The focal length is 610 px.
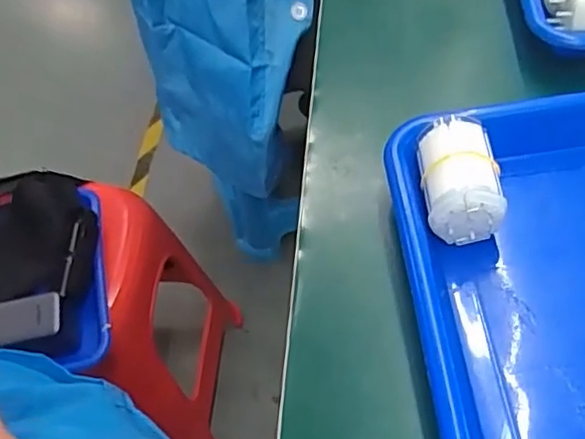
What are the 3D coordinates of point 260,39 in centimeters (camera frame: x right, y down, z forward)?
(-3.4, -22.2, 81.3)

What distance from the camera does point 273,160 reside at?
2.882ft

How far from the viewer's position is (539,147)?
0.35 meters

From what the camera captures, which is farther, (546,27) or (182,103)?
(182,103)

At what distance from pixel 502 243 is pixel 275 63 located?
0.56 m

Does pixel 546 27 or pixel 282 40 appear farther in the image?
pixel 282 40

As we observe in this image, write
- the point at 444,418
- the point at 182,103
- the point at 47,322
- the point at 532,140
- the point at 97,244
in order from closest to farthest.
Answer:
the point at 444,418, the point at 532,140, the point at 47,322, the point at 97,244, the point at 182,103

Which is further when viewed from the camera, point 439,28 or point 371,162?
point 371,162

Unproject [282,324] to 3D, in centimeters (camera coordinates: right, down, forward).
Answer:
(-1.8, 19.9, 115.0)

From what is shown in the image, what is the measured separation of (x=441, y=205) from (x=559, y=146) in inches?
4.14

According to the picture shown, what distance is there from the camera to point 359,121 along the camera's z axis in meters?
1.00

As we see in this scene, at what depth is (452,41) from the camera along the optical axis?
0.79m

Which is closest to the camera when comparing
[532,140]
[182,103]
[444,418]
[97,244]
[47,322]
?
[444,418]

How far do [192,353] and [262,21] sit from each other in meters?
0.64

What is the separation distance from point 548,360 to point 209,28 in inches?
26.54

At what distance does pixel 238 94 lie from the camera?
838mm

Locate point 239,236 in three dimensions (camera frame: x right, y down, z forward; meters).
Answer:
(-0.103, 0.039, 1.270)

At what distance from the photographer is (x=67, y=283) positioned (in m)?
0.74

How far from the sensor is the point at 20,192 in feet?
2.69

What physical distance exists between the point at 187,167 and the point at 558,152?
1.21m

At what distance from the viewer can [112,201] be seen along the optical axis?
86.0cm

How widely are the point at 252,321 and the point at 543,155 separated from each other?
2.914 ft

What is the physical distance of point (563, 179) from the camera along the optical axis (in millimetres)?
334
